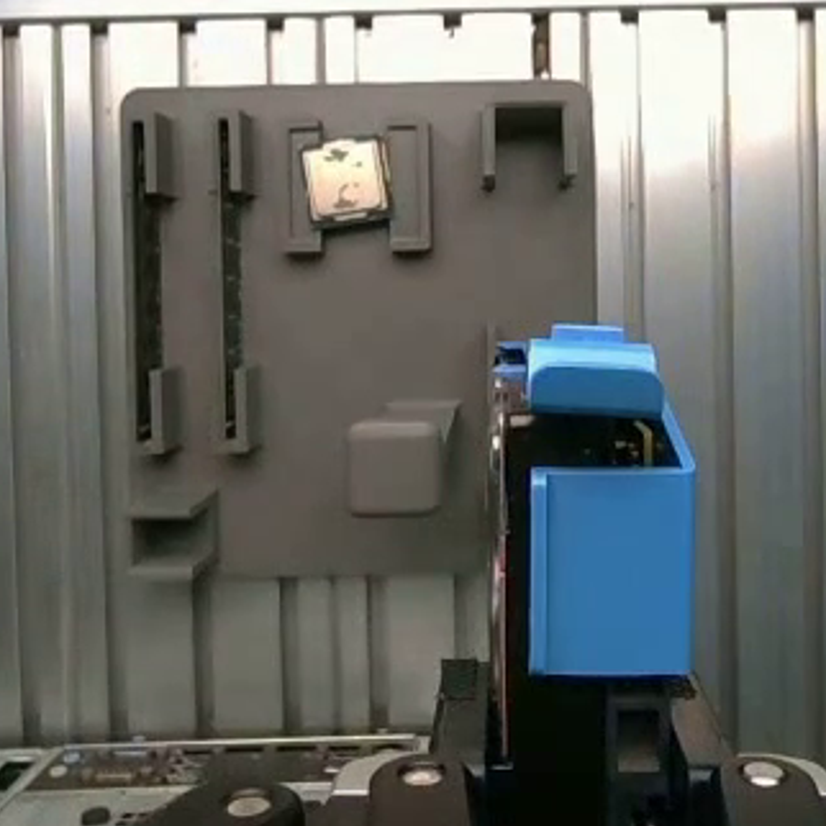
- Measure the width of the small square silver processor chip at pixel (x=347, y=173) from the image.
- Approx. 1.4 inches.
